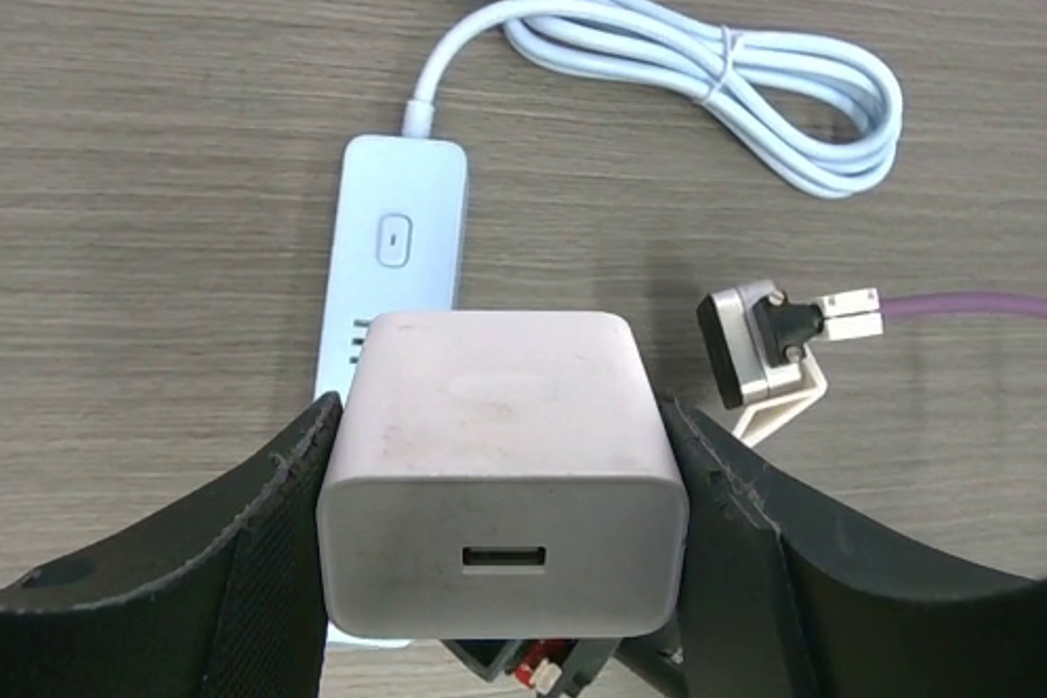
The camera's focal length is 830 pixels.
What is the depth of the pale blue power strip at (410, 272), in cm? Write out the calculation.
Physical size ≈ 4.3 cm
Edge pixels: (331, 262), (457, 278)
Size in pixels = √((457 − 331)² + (278 − 262)²) = 127 px
Distance = focal length × physical size / size in pixels = 830 × 4.3 / 127 = 28.1 cm
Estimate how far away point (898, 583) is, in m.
0.069
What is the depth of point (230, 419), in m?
0.300
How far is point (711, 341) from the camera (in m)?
0.291
